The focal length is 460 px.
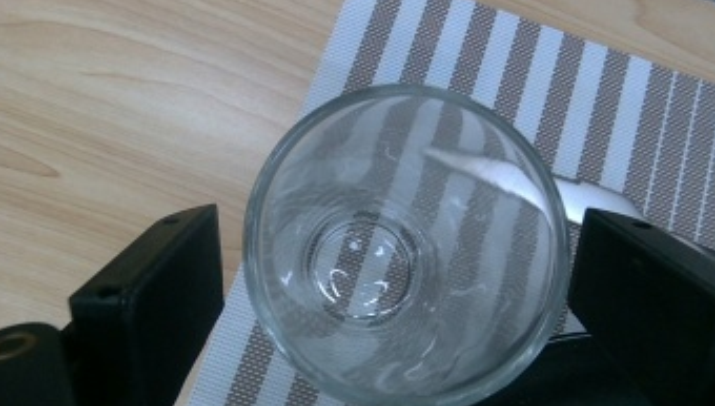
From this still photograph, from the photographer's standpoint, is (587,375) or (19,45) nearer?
(587,375)

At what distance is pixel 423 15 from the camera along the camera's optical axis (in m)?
0.22

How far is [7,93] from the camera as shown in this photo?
19.9 centimetres

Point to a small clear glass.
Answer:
(406, 245)

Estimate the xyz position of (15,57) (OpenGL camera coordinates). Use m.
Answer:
(-0.154, 0.065, -0.203)

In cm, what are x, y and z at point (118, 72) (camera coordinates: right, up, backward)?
(-10.8, 5.9, -20.4)

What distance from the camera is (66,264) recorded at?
186 mm

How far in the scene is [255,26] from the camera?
0.21 meters

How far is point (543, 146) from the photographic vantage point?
21.1cm

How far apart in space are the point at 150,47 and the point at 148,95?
24 mm

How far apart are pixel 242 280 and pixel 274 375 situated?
0.133 ft

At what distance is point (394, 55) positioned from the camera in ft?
0.71

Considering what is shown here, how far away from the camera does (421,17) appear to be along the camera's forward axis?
0.22 metres

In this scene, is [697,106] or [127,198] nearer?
[127,198]

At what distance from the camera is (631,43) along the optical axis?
0.740 feet

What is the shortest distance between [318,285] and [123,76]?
0.13 metres
